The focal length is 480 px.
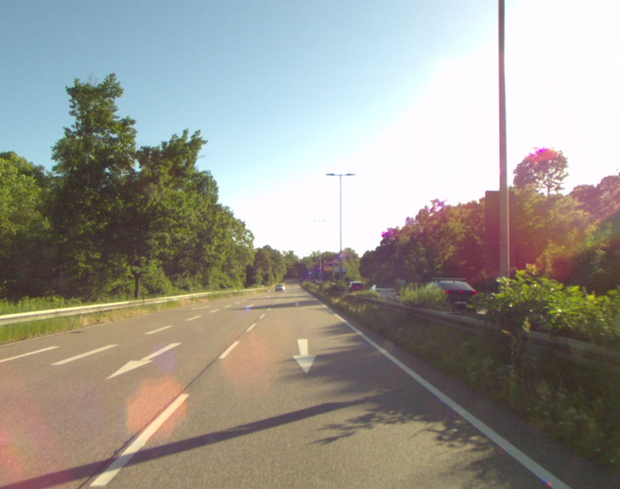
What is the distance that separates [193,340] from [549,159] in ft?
196

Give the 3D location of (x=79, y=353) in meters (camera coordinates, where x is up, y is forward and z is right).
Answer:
(-2.82, 11.99, -5.96)

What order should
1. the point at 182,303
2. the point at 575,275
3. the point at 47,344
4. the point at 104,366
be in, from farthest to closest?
1. the point at 182,303
2. the point at 575,275
3. the point at 47,344
4. the point at 104,366

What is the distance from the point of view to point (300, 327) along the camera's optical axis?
678 inches

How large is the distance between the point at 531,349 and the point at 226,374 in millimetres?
5170

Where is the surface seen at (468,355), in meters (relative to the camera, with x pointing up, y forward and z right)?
(-1.95, 8.40, 2.74)

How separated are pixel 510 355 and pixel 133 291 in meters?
30.3

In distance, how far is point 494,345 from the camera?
295 inches

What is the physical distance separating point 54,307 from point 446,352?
14.6m

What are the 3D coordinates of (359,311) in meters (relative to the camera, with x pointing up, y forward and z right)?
(-2.78, 19.75, 2.00)

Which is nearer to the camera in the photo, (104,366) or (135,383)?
(135,383)

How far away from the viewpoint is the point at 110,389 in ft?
25.0

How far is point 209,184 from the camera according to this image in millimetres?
61017

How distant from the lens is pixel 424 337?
35.4ft

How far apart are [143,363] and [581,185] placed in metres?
81.6

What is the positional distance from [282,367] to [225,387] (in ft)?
5.90

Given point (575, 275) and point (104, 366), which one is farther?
point (575, 275)

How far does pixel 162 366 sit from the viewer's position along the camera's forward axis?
9655 millimetres

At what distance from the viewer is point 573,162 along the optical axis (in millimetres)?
59676

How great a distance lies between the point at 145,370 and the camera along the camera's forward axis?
935 cm

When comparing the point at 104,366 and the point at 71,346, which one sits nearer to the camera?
the point at 104,366

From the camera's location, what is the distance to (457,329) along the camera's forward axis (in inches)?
406

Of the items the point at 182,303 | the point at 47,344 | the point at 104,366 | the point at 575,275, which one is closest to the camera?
the point at 104,366
